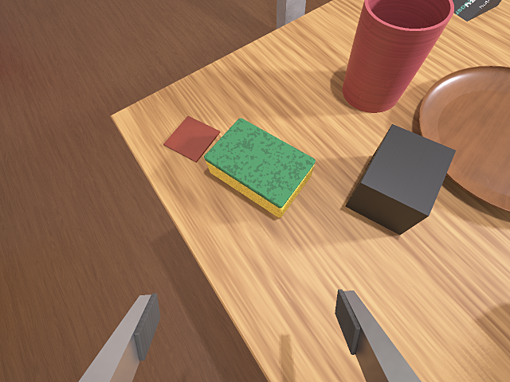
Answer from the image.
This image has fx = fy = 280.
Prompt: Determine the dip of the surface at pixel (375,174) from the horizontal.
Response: 0°

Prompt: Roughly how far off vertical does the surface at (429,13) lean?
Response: 1°

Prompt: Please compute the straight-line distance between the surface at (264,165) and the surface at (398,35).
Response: 17.1 centimeters

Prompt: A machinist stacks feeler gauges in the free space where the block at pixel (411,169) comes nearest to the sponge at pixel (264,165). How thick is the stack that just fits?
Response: 4.8 centimeters

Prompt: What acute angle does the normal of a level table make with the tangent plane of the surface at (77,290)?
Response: 90°

